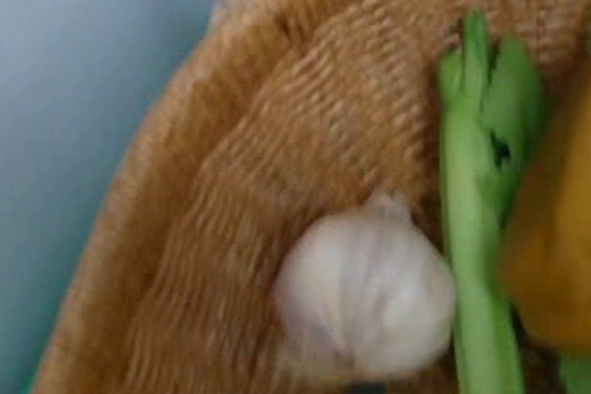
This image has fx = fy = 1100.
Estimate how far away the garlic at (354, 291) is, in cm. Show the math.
Physical span ≈ 5.0 cm
Endpoints: (275, 305), (451, 274)
Apparent span = √((451 − 275)² + (305 − 274)²) = 179 px
Distance = focal length × physical span / apparent span = 1100 × 5.0 / 179 = 30.7 cm
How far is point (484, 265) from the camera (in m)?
0.314
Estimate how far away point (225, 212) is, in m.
0.307
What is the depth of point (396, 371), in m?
0.304
